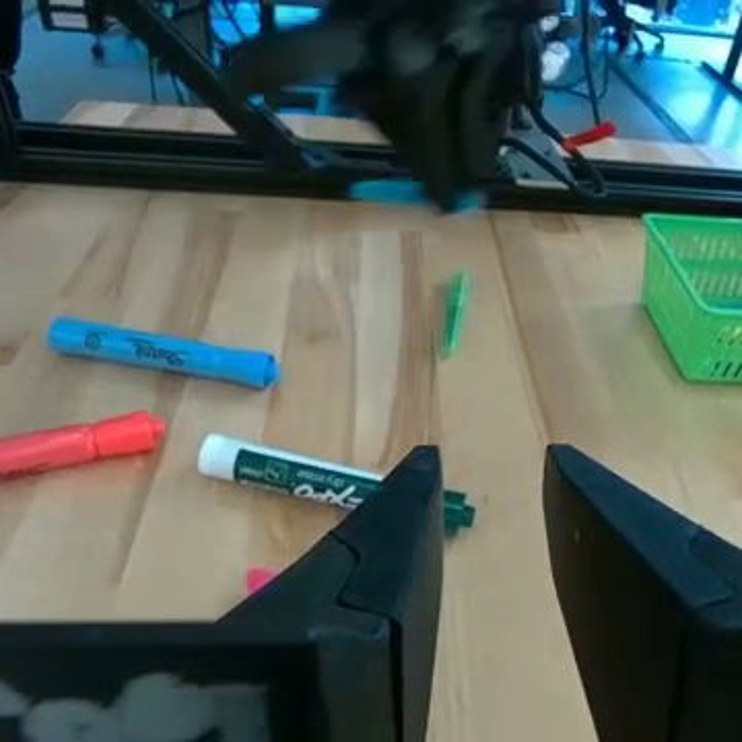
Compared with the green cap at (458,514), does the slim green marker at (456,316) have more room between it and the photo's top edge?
No
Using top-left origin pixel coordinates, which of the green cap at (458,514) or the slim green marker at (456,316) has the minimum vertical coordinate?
The slim green marker
